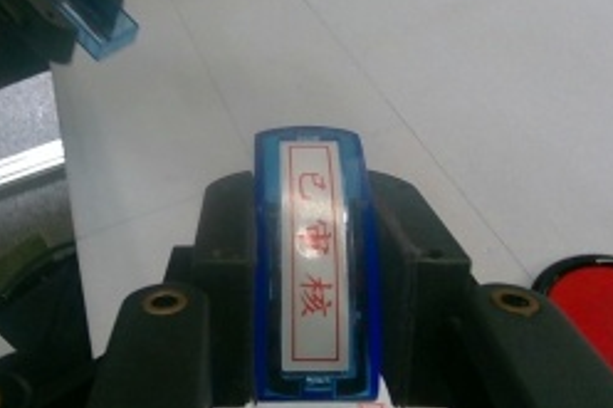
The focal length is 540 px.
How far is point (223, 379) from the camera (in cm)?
7.8
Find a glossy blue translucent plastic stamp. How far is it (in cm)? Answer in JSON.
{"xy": [315, 221], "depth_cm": 8.7}
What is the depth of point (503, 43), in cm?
35.2
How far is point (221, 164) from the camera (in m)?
0.315
